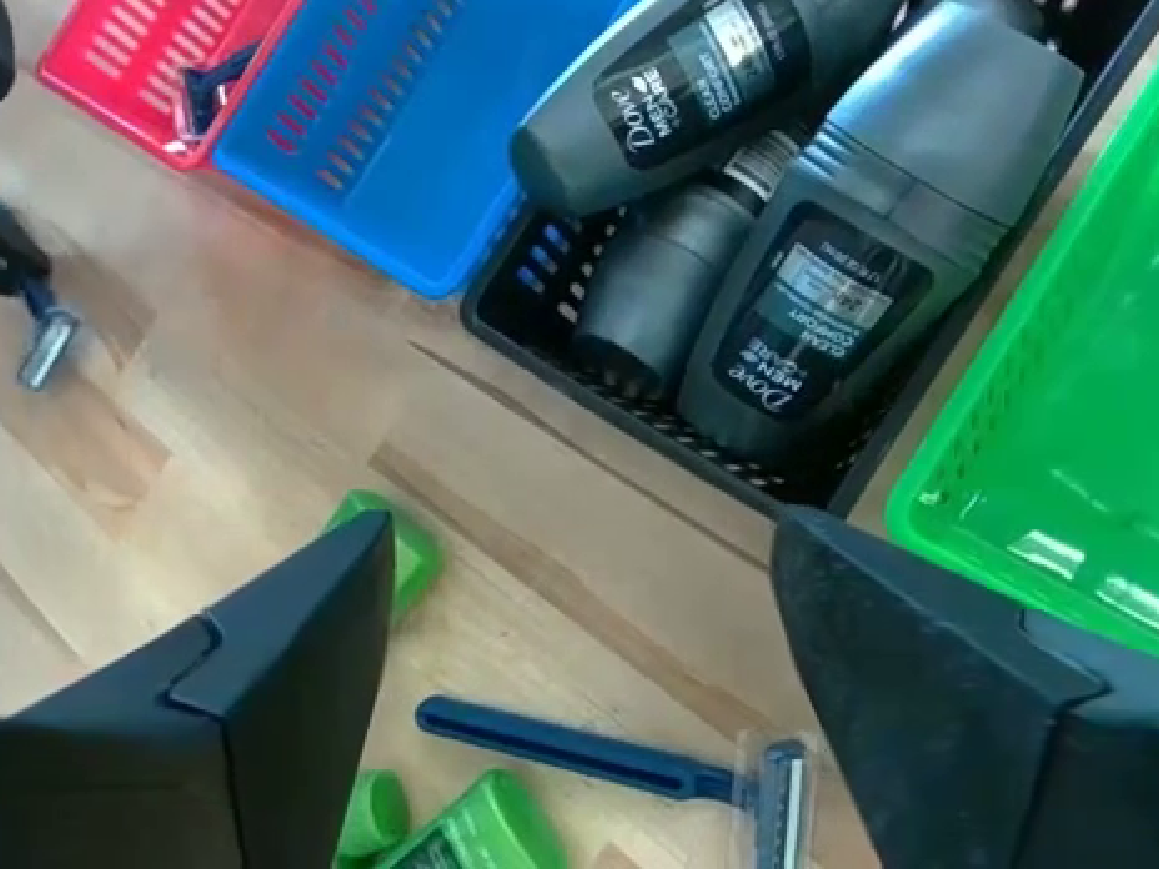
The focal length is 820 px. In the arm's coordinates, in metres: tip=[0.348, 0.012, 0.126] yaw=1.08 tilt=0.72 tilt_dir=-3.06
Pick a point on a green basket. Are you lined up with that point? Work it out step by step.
Green basket: pixel (1127, 345)
Going straight down, the gripper lands at: (771, 585)
Gap right in the picture ~ 0.092 m
Gap up in the picture ~ 0.059 m
Picture right, in the arm's axes = (cos(yaw), sin(yaw)) = (cos(1.08), sin(1.08)) = (0.471, 0.882)
Picture up, in the arm's axes = (-sin(yaw), cos(yaw)) = (-0.882, 0.471)
Move = gap right * picture right + gap up * picture up = 0.092 * (0.471, 0.882) + 0.059 * (-0.882, 0.471) = (-0.009, 0.109) m
New position = tip + move = (0.348, 0.012) + (-0.009, 0.109) = (0.339, 0.121) m
Length of the move = sqrt((-0.009)**2 + 0.109**2) = 0.109 m
Lined up (within 0.02 m)? 0.109 >= 0.02, so no
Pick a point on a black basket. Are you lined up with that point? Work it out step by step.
Black basket: pixel (778, 445)
Going straight down, the gripper lands at: (771, 585)
Gap right in the picture ~ 0.009 m
Gap up in the picture ~ 0.033 m
Picture right, in the arm's axes = (cos(yaw), sin(yaw)) = (cos(1.08), sin(1.08)) = (0.471, 0.882)
Picture up, in the arm's axes = (-sin(yaw), cos(yaw)) = (-0.882, 0.471)
Move = gap right * picture right + gap up * picture up = 0.009 * (0.471, 0.882) + 0.033 * (-0.882, 0.471) = (-0.025, 0.023) m
New position = tip + move = (0.348, 0.012) + (-0.025, 0.023) = (0.323, 0.035) m
Length of the move = sqrt((-0.025)**2 + 0.023**2) = 0.034 m
Lined up (within 0.02 m)? 0.034 >= 0.02, so no
